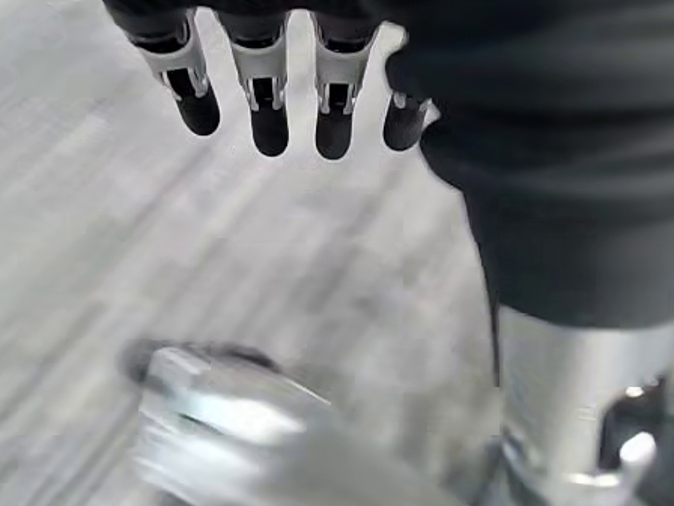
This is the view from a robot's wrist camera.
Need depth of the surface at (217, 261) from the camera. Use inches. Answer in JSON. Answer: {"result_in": 24.8}
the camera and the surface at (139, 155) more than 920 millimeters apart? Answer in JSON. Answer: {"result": false}
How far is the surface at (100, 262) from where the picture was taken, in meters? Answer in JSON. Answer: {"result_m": 0.582}
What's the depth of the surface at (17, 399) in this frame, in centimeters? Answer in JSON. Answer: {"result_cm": 52.2}
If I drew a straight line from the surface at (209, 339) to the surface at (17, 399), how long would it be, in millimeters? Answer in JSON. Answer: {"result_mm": 219}
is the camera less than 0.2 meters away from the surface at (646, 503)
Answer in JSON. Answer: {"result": false}
